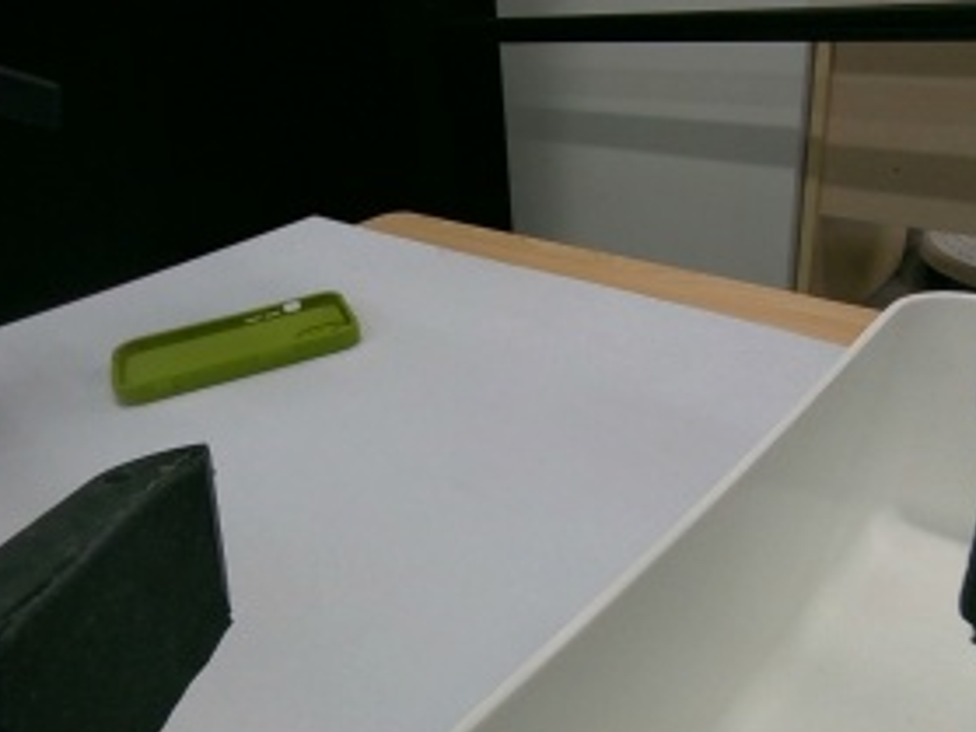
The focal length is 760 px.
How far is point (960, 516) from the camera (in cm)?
28.3
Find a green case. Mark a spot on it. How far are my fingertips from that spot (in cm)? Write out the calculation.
Where the fingertips would meet: at (582, 477), depth: about 11.2 cm
Green case: at (194, 358), depth: about 48.9 cm
Ahead = object depth - fingertip depth = 48.9 - 11.2 = 37.7 cm
Right of the fingertips: about -22.0 cm
Down from the fingertips: about -4.9 cm
Straight-line distance = sqrt(ahead^2 + right^2 + down^2) = sqrt(37.7^2 + (-22.0)^2 + (-4.9)^2) = 43.9 cm
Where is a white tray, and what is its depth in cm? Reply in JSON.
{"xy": [767, 698], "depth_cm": 23.4}
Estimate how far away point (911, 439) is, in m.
0.276
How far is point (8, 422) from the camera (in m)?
0.444
